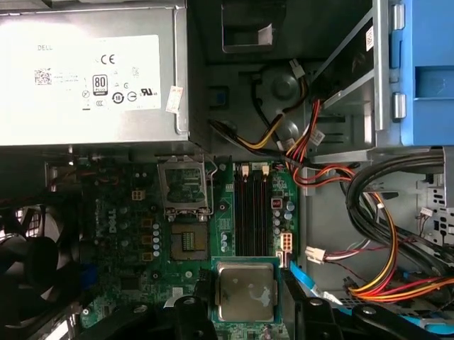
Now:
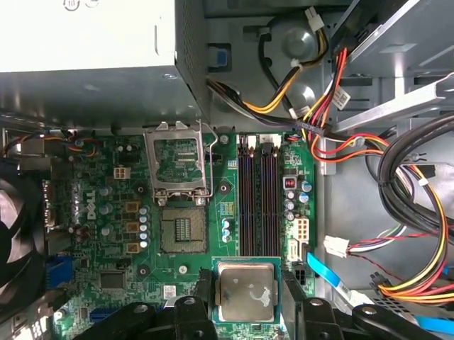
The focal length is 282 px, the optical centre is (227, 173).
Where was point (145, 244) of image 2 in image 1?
[157, 253]
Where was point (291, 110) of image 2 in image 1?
[278, 142]
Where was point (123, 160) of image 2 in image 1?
[139, 184]
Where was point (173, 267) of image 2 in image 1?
[180, 272]
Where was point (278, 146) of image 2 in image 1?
[267, 174]
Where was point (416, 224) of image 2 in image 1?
[377, 238]
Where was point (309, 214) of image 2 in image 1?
[293, 228]
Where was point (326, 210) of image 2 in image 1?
[308, 224]
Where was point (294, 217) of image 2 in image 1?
[280, 231]
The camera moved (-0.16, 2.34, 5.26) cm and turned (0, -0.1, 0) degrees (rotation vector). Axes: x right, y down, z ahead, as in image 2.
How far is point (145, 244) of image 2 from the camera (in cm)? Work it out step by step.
Same point in image 1: (157, 253)
Lens distortion: small
Without the rotation = (157, 253) rotated by (0, 0.1, 0) degrees = (158, 253)
Parallax in x = 158 - 145 = 13 px
Pixels from centre = 158 - 227 = -69 px
Depth = (focal length * move right - pixels from centre * move ahead) / parallax = (282 * (-0.16) - (-69) * 5.26) / 13 = (-45.12 - (-362.94)) / 13 = 317.82 / 13 = 24.4 cm
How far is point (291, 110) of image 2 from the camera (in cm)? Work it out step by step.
Same point in image 1: (278, 142)
Lens distortion: small
Without the rotation = (278, 142) rotated by (0, 0.1, 0) degrees = (279, 142)
Parallax in y = 142 - 110 = 32 px
Pixels from centre = 142 - 173 = -31 px
Depth = (focal length * move down - pixels from centre * move ahead) / parallax = (282 * 2.34 - (-31) * 5.26) / 32 = (659.88 - (-163.06)) / 32 = 822.94 / 32 = 25.7 cm
